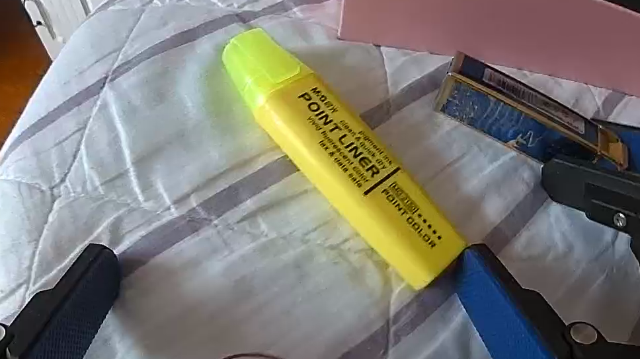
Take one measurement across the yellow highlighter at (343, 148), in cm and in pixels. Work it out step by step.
Real span: about 2.4 cm
Edge pixels: (309, 180), (368, 127)
Apparent span = sqrt((368 - 309)^2 + (180 - 127)^2) = 79 px
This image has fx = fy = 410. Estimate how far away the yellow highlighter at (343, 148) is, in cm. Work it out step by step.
Distance = focal length * real span / apparent span = 410 * 2.4 / 79 = 12.5 cm
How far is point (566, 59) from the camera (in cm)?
14.6
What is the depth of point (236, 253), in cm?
10.8
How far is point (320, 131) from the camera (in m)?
0.118
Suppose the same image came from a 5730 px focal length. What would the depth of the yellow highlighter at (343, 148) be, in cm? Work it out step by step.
Distance = focal length * real span / apparent span = 5730 * 2.4 / 79 = 174.1 cm
